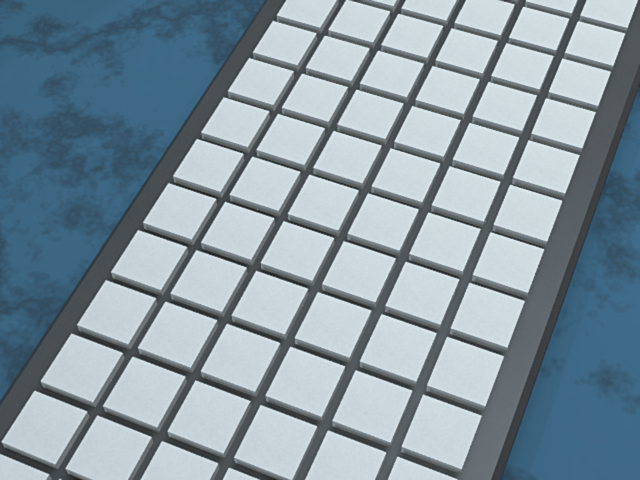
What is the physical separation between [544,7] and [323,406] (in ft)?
0.553

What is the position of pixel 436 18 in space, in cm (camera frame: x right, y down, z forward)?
(3.9, -7.5, 37.3)

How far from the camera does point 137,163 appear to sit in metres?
0.359

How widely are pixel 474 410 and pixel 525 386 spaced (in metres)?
0.016

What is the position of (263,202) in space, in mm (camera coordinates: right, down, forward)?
(-17, -11, 327)

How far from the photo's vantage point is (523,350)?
299mm

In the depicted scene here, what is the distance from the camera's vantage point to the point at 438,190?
0.333m

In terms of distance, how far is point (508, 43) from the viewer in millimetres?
368

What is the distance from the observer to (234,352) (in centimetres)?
29.7

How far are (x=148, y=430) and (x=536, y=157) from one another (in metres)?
0.142

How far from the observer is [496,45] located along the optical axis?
366mm

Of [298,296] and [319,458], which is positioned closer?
[319,458]

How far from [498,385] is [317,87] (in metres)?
0.117

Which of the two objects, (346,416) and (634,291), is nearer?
(346,416)

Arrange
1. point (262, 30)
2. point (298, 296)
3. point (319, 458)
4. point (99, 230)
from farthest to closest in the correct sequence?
point (262, 30), point (99, 230), point (298, 296), point (319, 458)

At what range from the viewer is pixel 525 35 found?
367 mm

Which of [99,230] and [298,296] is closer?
[298,296]

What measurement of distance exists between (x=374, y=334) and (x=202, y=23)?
0.153 metres

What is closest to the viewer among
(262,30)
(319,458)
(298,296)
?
(319,458)

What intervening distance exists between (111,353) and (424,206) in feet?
0.332

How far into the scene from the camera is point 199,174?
33.4 cm

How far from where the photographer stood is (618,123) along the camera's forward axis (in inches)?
13.67

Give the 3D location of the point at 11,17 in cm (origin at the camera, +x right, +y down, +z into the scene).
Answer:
(-11.2, -8.1, 40.1)
